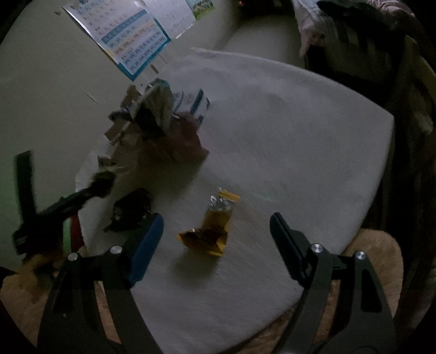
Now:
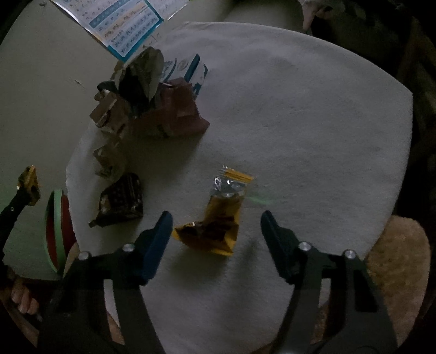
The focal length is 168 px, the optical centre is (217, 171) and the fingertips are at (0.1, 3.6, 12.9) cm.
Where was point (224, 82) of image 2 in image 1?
[224, 115]
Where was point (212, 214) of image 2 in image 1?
[208, 222]
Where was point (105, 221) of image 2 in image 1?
[117, 227]
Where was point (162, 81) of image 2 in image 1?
[171, 112]
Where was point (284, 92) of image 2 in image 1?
[274, 126]
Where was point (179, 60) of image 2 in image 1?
[186, 93]
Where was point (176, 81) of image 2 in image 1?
[183, 114]
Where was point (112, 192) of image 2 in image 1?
[125, 202]
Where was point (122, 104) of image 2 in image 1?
[135, 128]
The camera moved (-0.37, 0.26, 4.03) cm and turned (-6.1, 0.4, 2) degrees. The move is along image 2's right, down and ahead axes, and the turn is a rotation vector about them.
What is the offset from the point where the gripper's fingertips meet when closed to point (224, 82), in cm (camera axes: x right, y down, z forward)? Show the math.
Same point in image 1: (224, 115)
Lens distortion: too large to triangulate
Depth ≈ 18.7 cm
Right of the camera ≈ 0.9 cm
Down from the camera ≈ -11.1 cm
Offset = (right, down, depth) - fingertips = (0.9, -11.1, 18.7) - (0.1, 3.6, 12.9) = (0.8, -14.7, 5.8) cm
Between the fingers? no
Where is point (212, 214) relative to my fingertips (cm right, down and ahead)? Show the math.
Same point in image 1: (208, 222)
Lens distortion: too large to triangulate
Depth ≈ 11.7 cm
Right of the camera = (x - centre x) · depth / focal length = (212 - 217) · 11.7 / 168 = -0.3 cm
Down from the camera = (y - centre y) · depth / focal length = (214 - 171) · 11.7 / 168 = 3.0 cm
Offset = (right, down, depth) - fingertips = (-0.3, 3.0, 11.7) - (0.1, 3.6, 12.9) = (-0.4, -0.6, -1.2) cm
Between the fingers? yes
